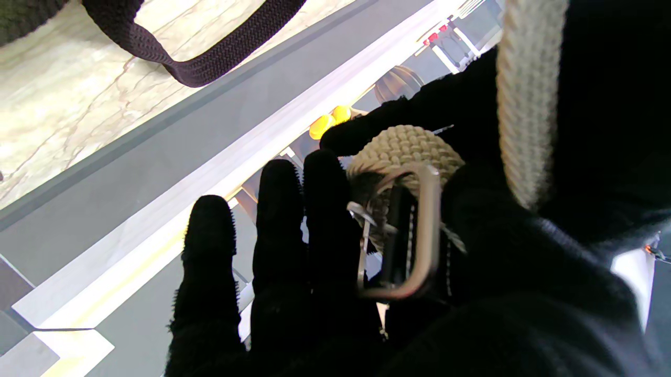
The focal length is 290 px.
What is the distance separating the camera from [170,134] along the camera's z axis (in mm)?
379

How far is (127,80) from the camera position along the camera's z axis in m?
0.259

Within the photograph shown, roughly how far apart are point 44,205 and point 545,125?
44.2cm

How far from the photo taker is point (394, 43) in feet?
1.977

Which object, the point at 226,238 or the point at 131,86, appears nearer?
the point at 226,238

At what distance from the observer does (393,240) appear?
0.091m

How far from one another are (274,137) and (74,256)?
0.902 feet

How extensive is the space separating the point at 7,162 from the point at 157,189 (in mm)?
134

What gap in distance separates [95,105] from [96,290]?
0.645 feet

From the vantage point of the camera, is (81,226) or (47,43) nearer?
(47,43)

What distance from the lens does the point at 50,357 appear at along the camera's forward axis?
27.8cm

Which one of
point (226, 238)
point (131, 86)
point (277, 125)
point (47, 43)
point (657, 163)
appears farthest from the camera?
point (277, 125)

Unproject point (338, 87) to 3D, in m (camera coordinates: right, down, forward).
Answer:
(0.006, -0.181, 0.510)

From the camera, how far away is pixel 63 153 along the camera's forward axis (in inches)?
11.29

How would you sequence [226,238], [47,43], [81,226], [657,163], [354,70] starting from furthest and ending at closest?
[354,70]
[81,226]
[47,43]
[226,238]
[657,163]

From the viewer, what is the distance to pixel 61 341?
284mm

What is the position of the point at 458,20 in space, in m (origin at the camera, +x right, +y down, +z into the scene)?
(0.314, -0.430, 0.725)

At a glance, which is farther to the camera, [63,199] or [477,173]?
[63,199]

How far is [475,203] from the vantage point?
0.077 metres

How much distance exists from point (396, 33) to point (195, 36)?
470 mm

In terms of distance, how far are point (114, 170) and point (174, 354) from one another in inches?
13.50

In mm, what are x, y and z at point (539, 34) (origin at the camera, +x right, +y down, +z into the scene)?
(47, -36, 66)

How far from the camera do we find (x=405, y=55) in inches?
23.83
